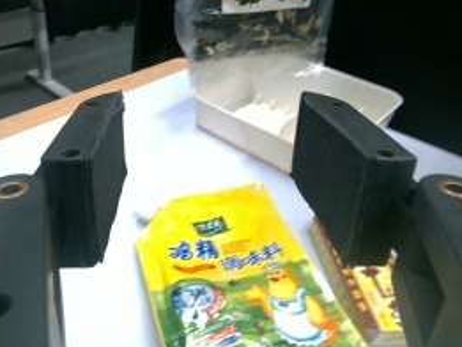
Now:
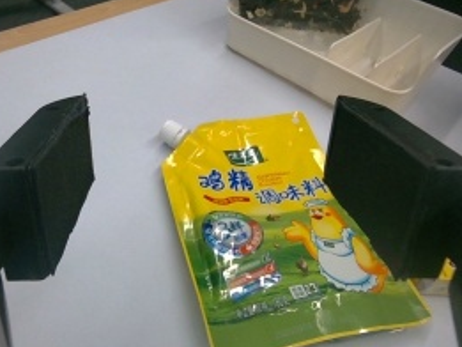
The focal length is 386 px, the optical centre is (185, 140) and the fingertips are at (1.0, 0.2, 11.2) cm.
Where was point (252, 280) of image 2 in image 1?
[214, 341]
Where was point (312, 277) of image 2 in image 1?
[267, 335]
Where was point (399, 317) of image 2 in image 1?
out of view
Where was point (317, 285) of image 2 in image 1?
[272, 343]
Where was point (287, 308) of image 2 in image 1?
out of view
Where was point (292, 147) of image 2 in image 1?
[254, 216]
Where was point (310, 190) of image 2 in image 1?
[269, 254]
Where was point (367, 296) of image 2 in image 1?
out of view
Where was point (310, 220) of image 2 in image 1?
[268, 283]
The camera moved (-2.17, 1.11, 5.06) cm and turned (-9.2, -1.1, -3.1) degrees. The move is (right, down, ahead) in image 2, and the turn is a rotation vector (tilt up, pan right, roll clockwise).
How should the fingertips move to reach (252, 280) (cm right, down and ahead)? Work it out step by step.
In image 1: (214, 341)
Lens distortion: small
Without the rotation = (214, 341) rotated by (9.2, 1.1, 3.1) degrees = (211, 269)
Disparity in x = 211 - 252 = -41 px
Pixels from centre = 211 - 185 = 26 px
Depth = (focal length * move right - pixels from centre * move ahead) / disparity = (386 * (-2.17) - 26 * 5.06) / (-41) = (-837.62 - 131.56) / (-41) = -969.18 / (-41) = 23.6 cm
Right of the camera = (x - centre x) * depth / focal length = (252 - 185) * 23.6 / 386 = 4.1 cm
Down from the camera = (y - centre y) * depth / focal length = (280 - 140) * 23.6 / 386 = 8.6 cm
Offset = (right, down, depth) - fingertips = (4.1, 8.6, 23.6) - (1.0, 0.2, 11.2) = (3.1, 8.4, 12.4) cm
If I closed now, would that point be between the fingertips? no
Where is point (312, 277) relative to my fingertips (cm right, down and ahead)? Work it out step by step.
In image 1: (267, 335)
Lens distortion: small
Without the rotation = (267, 335) rotated by (9.2, 1.1, 3.1) degrees = (261, 267)
Disparity in x = 261 - 312 = -51 px
Pixels from centre = 261 - 185 = 76 px
Depth = (focal length * move right - pixels from centre * move ahead) / disparity = (386 * (-2.17) - 76 * 5.06) / (-51) = (-837.62 - 384.56) / (-51) = -1222.18 / (-51) = 24.0 cm
Right of the camera = (x - centre x) * depth / focal length = (312 - 185) * 24.0 / 386 = 7.9 cm
Down from the camera = (y - centre y) * depth / focal length = (277 - 140) * 24.0 / 386 = 8.5 cm
Offset = (right, down, depth) - fingertips = (7.9, 8.5, 24.0) - (1.0, 0.2, 11.2) = (6.9, 8.3, 12.8) cm
If I closed now, would that point be between the fingertips? no
